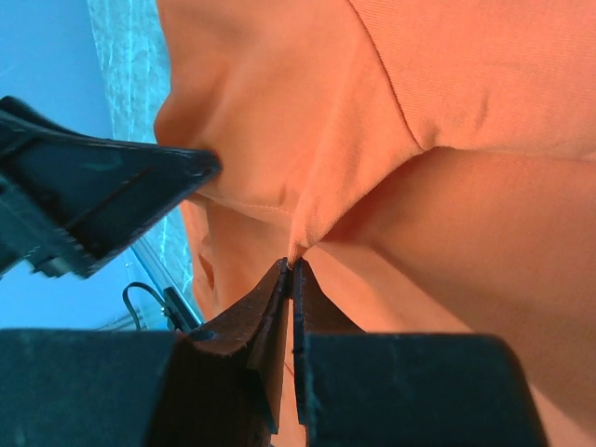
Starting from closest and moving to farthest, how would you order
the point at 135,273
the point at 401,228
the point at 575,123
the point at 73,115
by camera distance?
the point at 575,123, the point at 401,228, the point at 73,115, the point at 135,273

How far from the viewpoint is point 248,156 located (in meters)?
0.178

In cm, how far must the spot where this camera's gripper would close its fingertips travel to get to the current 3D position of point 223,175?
7.5

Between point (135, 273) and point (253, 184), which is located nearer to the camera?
point (253, 184)

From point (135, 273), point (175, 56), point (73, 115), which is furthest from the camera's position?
point (135, 273)

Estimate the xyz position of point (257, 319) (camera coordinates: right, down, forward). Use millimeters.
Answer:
(-11, 23, 84)

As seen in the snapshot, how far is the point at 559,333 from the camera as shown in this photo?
10.9cm

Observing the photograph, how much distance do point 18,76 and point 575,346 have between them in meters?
0.525

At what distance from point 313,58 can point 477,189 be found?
0.235 feet

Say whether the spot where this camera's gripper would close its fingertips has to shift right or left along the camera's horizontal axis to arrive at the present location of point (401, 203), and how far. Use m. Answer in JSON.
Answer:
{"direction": "right", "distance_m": 0.041}

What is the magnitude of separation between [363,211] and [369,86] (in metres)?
0.055

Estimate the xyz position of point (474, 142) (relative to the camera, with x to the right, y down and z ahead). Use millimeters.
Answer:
(45, -21, 97)

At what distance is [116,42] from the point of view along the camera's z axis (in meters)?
0.329

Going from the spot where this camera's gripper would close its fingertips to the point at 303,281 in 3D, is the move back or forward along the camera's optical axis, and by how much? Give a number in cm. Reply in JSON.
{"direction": "back", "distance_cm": 3.5}

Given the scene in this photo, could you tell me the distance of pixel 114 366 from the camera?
0.104 feet

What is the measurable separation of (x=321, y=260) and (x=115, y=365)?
0.156 meters

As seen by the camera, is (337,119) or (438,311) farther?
(438,311)

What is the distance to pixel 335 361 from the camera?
0.032 metres

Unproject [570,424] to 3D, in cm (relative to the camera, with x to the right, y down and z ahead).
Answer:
(8.5, 6.5, 11.6)

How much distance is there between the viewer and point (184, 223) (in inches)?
12.59

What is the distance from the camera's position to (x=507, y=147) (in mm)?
93

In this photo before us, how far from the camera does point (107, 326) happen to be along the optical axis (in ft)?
2.275

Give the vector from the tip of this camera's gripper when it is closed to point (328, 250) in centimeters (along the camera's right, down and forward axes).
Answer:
(1.6, -0.4, 2.8)

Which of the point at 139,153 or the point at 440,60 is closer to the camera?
the point at 440,60

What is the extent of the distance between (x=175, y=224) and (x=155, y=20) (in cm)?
18.8

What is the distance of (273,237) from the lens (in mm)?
218

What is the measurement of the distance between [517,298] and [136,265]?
0.572 meters
